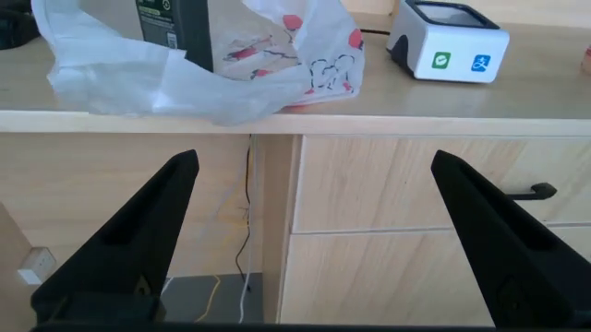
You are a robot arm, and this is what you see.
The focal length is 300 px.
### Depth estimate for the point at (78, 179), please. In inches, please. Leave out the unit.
31.6

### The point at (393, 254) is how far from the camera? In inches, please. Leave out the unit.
15.6

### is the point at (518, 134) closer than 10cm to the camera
No

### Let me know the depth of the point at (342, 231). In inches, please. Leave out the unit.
14.1

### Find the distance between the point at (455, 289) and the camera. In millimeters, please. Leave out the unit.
475

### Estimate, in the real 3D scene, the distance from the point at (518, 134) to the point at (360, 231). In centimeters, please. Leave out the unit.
19.2

